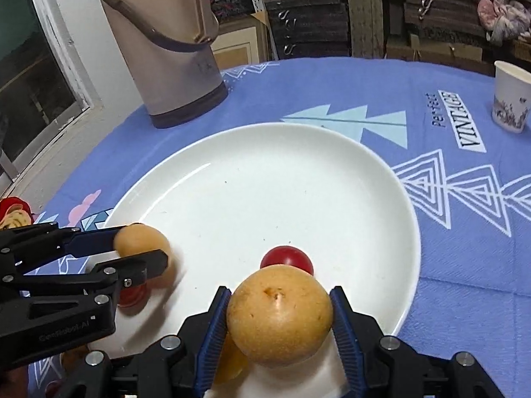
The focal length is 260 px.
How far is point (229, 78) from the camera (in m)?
0.491
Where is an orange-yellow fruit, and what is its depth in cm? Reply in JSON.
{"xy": [279, 313], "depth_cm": 9.1}
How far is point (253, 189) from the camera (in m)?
0.233
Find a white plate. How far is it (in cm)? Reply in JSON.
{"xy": [246, 191], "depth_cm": 23.4}
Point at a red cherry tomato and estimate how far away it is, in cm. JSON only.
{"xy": [281, 254], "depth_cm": 14.9}
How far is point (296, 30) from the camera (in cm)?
101.6
